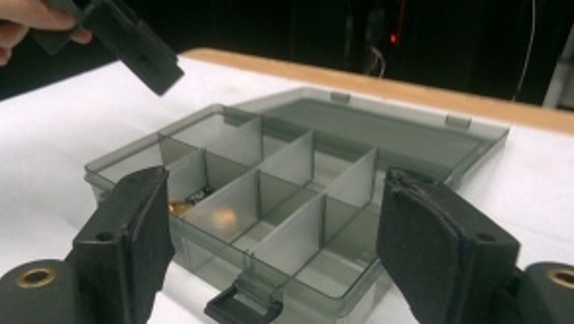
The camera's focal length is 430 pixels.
Q1. If you stretched a string from the spot at (543,291) straight to the spot at (348,130), how long would it be?
A1. 33.3 centimeters

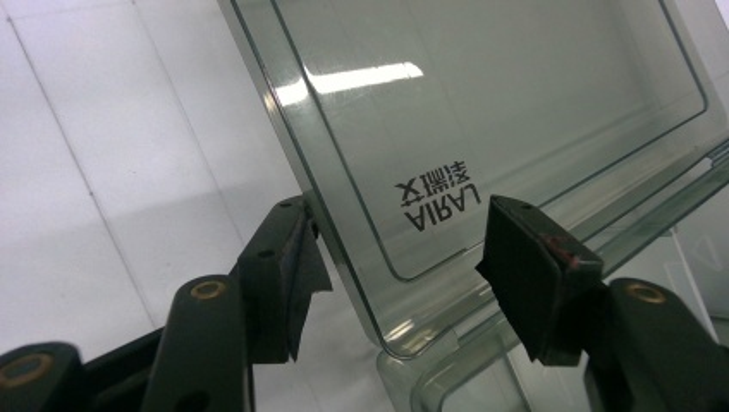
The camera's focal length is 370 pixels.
Q2. If you stretched a string from the spot at (67,186) straight to the spot at (91,121), how long would it be?
A2. 1.9 centimeters

